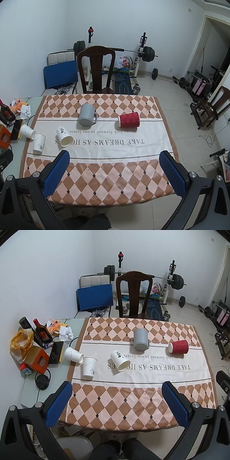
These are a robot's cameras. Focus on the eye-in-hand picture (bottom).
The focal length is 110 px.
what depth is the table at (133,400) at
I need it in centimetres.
It's roughly 44.0 cm from the lens.
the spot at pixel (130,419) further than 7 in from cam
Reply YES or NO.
YES
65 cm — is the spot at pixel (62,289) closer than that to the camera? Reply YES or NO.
NO
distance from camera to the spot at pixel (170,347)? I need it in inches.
The camera is 22.2 in from the spot at pixel (170,347).
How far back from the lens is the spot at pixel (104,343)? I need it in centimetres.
Roughly 63.3 cm from the viewpoint.
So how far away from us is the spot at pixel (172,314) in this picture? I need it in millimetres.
1985 mm or so.
